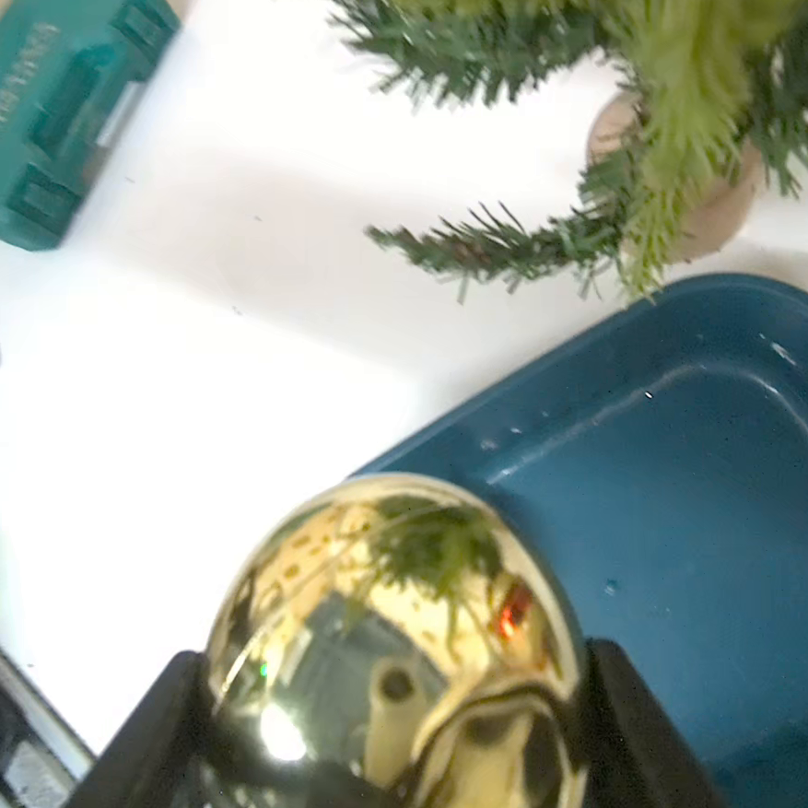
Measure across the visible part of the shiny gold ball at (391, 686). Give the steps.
Physical size ≈ 5.2 cm
Edges: (210, 686), (581, 686)
Size in pixels = 581 − 210 = 371 px
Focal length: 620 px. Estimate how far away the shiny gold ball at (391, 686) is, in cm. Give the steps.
Depth = focal length × physical size ÷ size in pixels = 620 × 5.2 ÷ 371 = 8.7 cm
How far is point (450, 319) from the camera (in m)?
0.364
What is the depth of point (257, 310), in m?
0.424
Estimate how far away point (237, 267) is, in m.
0.445
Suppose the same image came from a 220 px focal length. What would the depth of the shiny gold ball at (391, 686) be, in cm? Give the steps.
Depth = focal length × physical size ÷ size in pixels = 220 × 5.2 ÷ 371 = 3.1 cm
